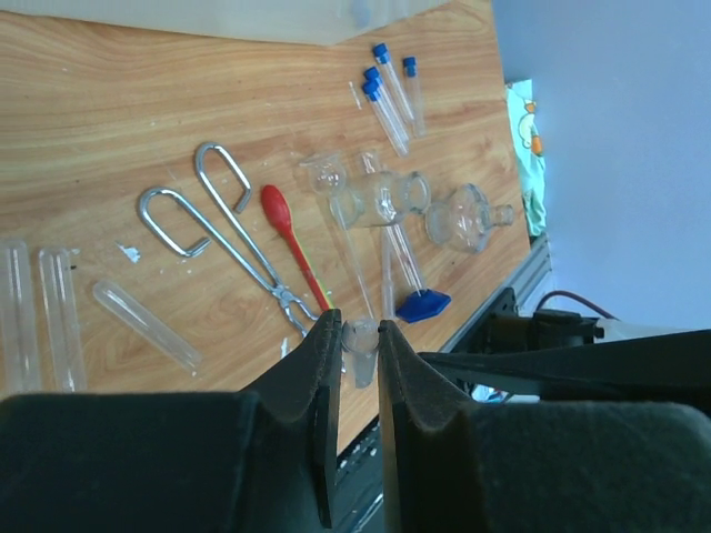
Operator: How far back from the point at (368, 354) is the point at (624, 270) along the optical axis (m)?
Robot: 0.633 m.
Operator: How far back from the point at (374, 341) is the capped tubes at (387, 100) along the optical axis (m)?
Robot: 0.295 m.
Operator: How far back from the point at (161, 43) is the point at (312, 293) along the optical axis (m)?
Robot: 0.096 m.
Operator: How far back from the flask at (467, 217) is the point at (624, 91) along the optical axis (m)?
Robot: 0.196 m.
